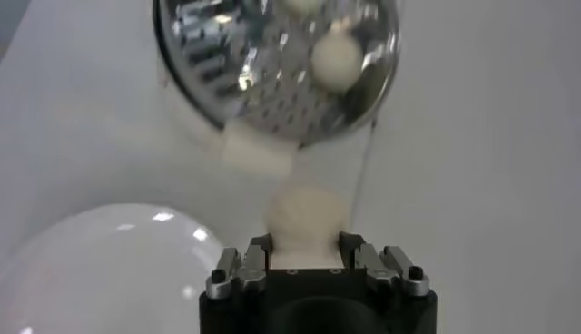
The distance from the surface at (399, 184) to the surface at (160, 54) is 51.7cm.
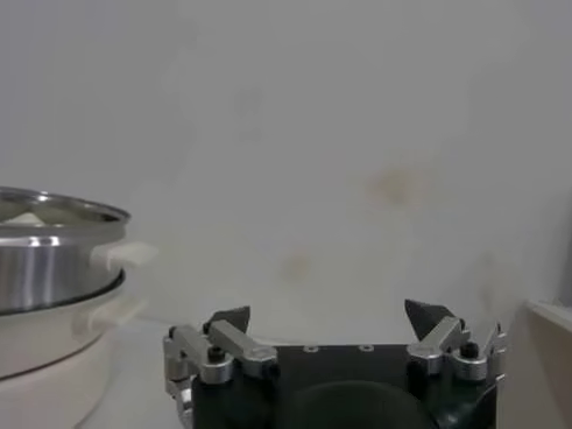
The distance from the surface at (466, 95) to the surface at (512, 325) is 44.8cm.
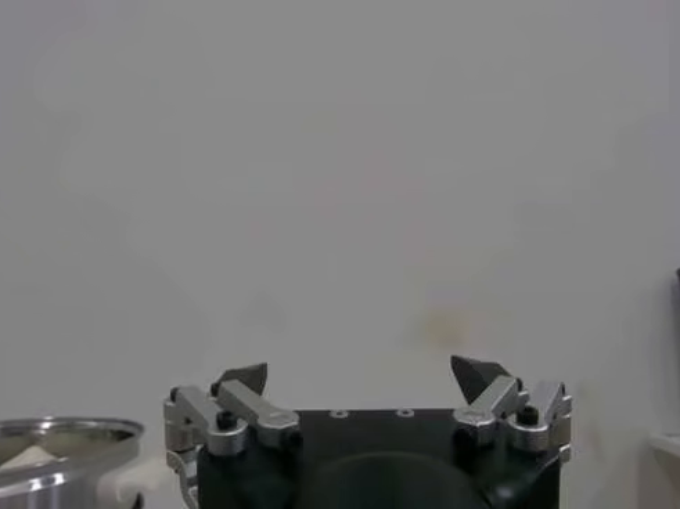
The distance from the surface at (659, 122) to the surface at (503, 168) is 28.2cm.
